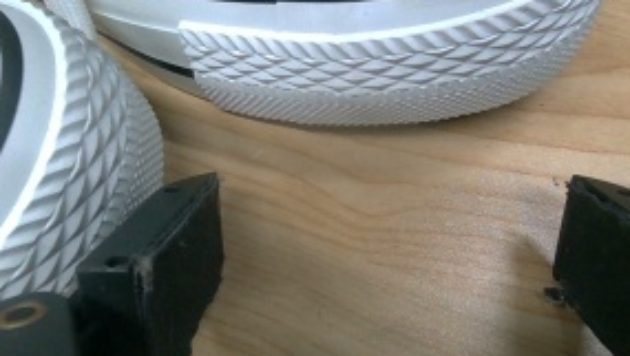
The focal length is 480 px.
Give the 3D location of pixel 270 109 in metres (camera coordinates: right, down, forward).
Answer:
(-0.011, -0.017, 0.118)

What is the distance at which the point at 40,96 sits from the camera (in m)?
0.081

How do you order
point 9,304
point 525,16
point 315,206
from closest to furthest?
point 9,304 < point 525,16 < point 315,206

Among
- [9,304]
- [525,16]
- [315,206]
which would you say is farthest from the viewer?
[315,206]

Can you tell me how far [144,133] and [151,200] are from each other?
2.1 cm

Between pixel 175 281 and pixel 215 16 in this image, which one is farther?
pixel 215 16

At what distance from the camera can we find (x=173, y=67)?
0.119 m

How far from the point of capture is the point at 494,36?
92 mm

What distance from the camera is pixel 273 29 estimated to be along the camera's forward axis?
99mm

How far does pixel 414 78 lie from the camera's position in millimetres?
99

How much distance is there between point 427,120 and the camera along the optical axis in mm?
113

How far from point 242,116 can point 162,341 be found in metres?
0.075

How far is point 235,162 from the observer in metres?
0.124

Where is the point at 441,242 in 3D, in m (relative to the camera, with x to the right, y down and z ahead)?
(0.029, 0.015, 0.109)

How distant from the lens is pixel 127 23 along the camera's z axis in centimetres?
11.0

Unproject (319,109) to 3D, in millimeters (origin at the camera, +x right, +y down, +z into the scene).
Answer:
(1, -16, 113)

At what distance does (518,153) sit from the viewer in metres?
0.118

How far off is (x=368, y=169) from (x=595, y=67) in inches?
2.83

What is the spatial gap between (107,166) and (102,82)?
16 mm

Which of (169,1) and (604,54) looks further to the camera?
(604,54)

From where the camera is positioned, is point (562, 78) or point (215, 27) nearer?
point (215, 27)

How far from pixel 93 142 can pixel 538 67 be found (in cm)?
9.1
